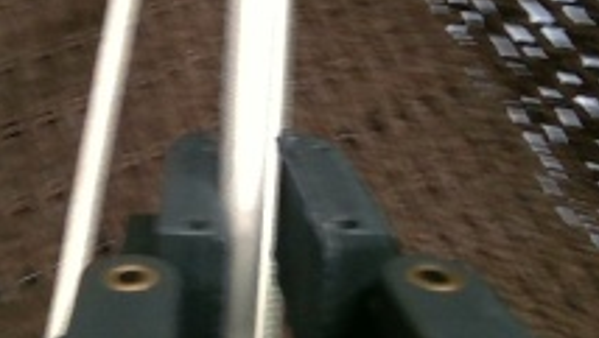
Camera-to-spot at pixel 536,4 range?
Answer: I'd estimate 22.0 cm.
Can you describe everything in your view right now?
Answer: Two dark gripper fingers with brass-coloured rings reach up from the bottom of the view, with a long pale strip running between them. Another long pale strip lies to the left. Behind them is a brown, textured surface, with a patch of shiny silvery flecks at the upper right.
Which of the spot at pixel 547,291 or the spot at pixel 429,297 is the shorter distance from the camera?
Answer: The spot at pixel 429,297 is the nearer one.
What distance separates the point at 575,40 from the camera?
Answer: 21.3 cm.
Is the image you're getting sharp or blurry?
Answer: It's rather blurry.
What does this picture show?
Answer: It shows your dark gripper fingers on either side of a long pale strip, over a brown textured surface.
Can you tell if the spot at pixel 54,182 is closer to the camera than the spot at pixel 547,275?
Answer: yep
